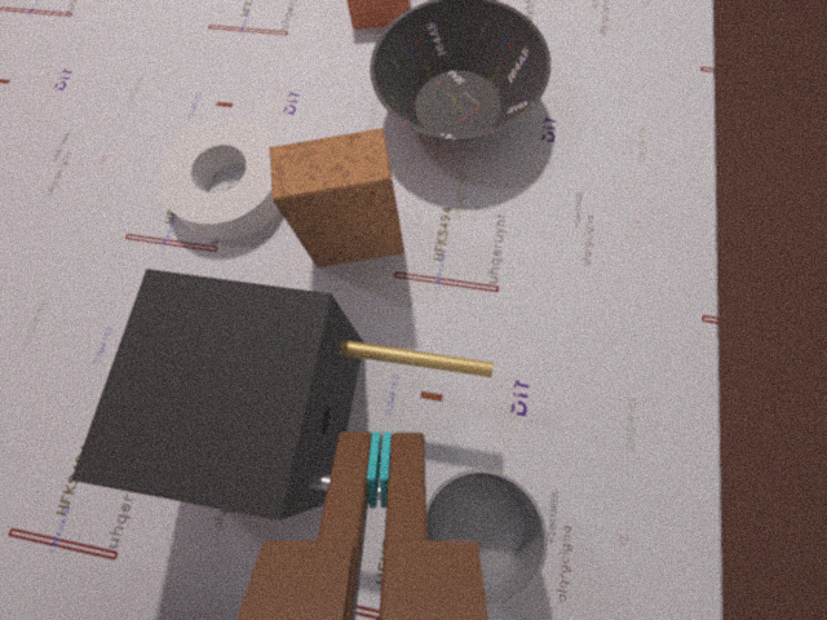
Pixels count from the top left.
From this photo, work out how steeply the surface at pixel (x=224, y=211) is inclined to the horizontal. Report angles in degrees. 0
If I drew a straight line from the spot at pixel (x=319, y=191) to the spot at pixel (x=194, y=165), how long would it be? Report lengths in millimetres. 119
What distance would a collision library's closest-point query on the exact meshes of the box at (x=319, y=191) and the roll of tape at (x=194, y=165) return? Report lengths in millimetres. 23
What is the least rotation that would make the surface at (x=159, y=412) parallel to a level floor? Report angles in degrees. 0
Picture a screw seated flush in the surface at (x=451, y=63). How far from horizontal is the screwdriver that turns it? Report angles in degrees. 36
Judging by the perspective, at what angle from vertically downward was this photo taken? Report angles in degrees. 18
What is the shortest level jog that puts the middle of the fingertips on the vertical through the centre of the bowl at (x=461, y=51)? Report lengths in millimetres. 206
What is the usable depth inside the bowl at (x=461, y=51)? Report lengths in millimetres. 32
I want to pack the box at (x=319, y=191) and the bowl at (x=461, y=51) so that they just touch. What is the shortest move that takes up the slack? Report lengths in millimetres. 30
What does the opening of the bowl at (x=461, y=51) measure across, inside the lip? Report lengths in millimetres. 94
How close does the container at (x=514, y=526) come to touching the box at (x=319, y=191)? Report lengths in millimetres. 117
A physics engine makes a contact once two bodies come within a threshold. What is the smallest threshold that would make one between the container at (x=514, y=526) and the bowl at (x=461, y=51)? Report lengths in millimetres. 162
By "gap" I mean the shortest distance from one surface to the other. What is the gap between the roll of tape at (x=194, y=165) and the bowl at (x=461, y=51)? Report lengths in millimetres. 63
